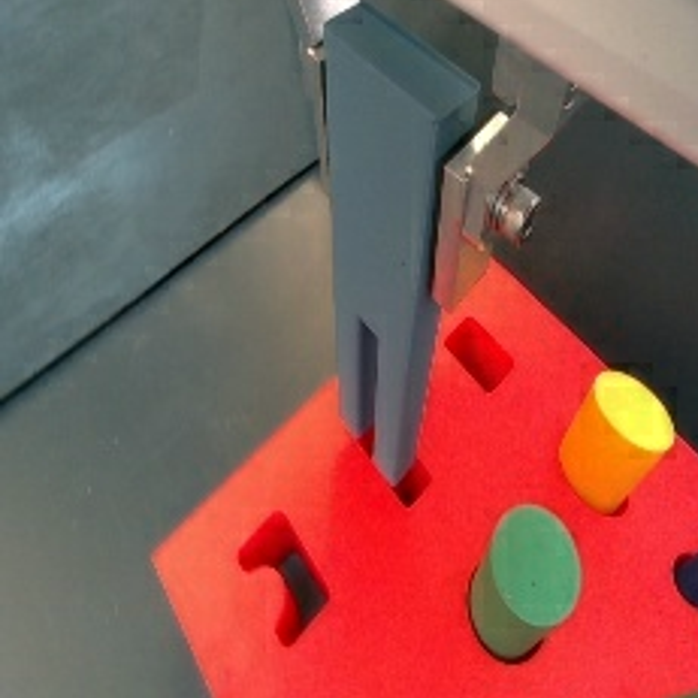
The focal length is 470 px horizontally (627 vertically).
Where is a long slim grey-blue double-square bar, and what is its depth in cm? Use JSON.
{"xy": [397, 110], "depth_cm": 11.2}
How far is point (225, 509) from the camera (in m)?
0.231
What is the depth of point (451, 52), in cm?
32.9
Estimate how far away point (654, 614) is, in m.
0.209
